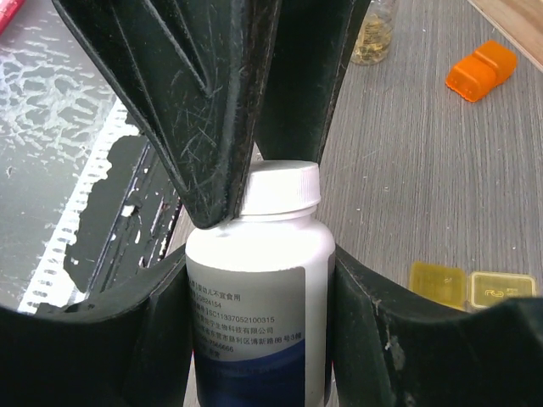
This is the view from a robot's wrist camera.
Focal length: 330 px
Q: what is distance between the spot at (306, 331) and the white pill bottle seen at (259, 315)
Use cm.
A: 1.6cm.
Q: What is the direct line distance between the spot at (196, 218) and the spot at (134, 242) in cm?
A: 26.0cm.
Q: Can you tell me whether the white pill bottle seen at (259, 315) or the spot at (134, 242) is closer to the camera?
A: The white pill bottle seen at (259, 315).
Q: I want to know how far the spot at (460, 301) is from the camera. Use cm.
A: 25.0cm.
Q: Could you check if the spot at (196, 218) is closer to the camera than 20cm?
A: Yes.
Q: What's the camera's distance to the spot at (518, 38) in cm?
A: 34.7cm.
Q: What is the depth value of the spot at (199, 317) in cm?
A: 10.2cm.
